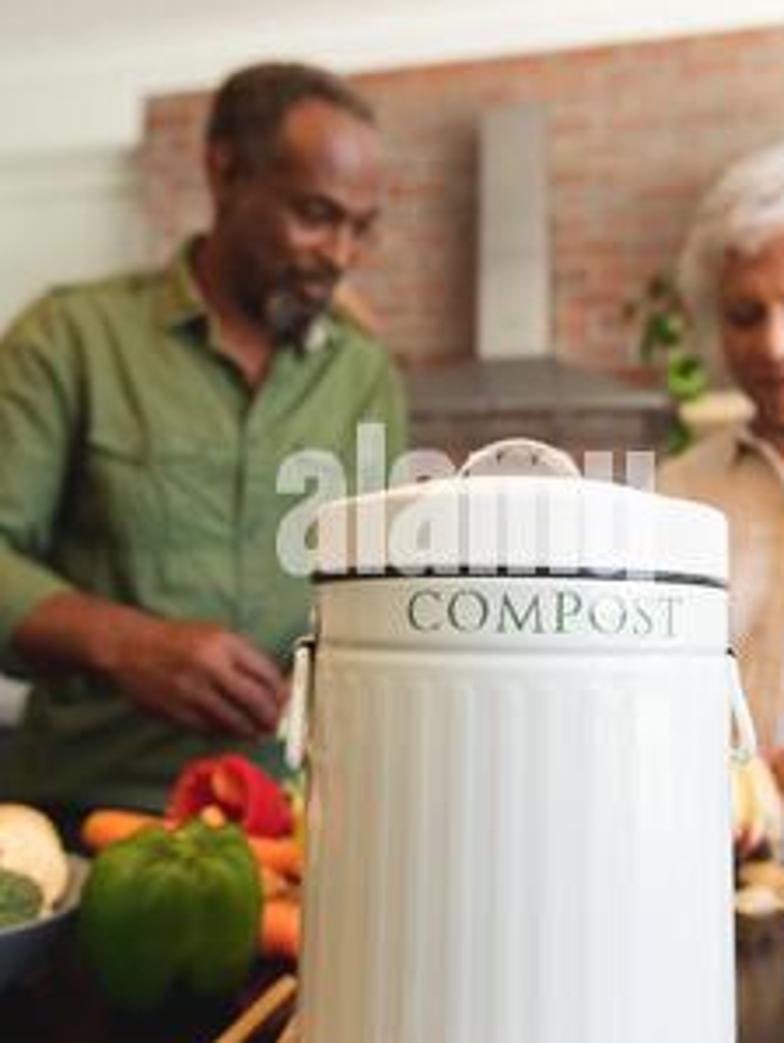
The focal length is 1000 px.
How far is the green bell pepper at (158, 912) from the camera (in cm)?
52.0
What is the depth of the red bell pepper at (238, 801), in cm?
72.9
